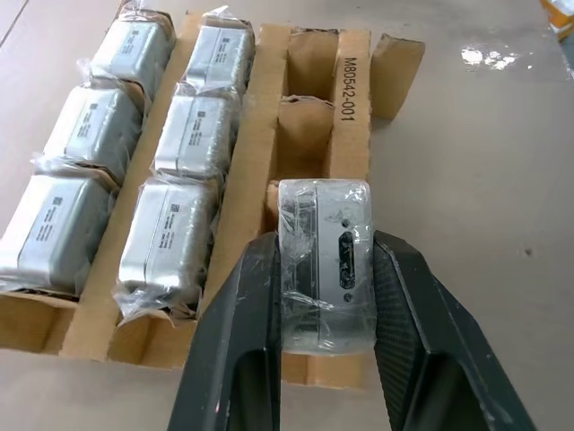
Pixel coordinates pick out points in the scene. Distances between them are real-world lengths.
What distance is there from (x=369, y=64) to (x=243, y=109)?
0.07m

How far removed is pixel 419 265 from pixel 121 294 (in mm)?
95

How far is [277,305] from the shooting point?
0.225 ft

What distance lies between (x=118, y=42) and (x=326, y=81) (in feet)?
0.36

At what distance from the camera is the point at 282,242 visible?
88 mm

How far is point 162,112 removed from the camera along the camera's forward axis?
17.1 cm

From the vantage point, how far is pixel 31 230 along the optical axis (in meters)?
0.13

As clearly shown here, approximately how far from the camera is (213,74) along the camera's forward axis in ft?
0.53

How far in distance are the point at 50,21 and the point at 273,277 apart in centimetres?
29.6

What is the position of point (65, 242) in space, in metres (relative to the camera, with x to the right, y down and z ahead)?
(-0.081, 0.009, 0.127)

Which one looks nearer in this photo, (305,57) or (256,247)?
(256,247)

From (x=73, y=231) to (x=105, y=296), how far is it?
0.089 feet

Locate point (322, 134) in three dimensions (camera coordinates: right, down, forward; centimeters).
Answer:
(1.6, -4.1, 17.3)

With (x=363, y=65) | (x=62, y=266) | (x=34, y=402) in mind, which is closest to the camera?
(x=62, y=266)

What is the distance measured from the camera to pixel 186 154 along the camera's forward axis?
0.14 metres

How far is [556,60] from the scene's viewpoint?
246mm

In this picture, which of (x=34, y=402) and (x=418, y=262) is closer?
(x=418, y=262)

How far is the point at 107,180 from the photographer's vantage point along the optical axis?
0.476ft

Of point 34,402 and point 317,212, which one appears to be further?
point 34,402

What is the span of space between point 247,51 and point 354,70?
55 mm

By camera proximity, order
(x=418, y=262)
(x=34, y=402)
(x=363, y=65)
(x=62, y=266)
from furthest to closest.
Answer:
(x=363, y=65), (x=34, y=402), (x=62, y=266), (x=418, y=262)

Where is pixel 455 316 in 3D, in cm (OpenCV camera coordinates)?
(3.0, 1.8, 6.3)

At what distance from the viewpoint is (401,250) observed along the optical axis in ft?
0.26
